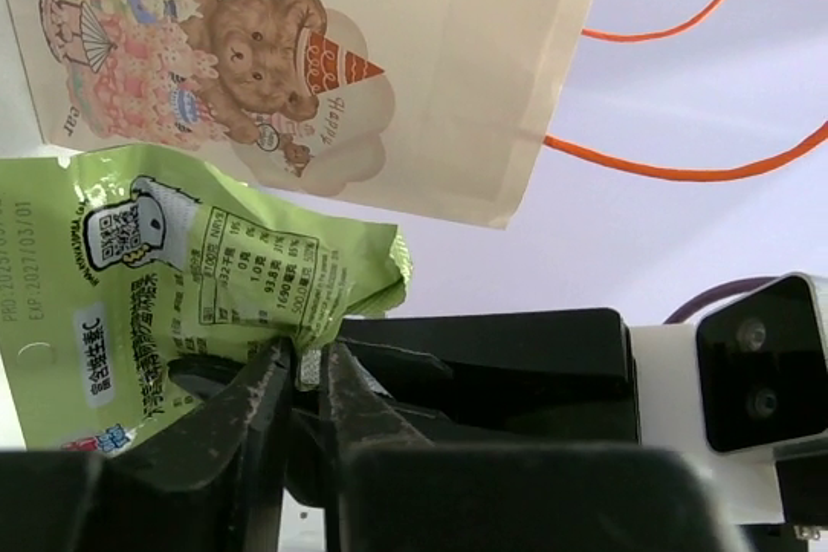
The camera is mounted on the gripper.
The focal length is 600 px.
### From the tips of the fingers, how far forward along the approach axis is the cream boxy paper bag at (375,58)? Round it.
16 cm

### tool tip to the green packet, distance please
Round it.
5 cm

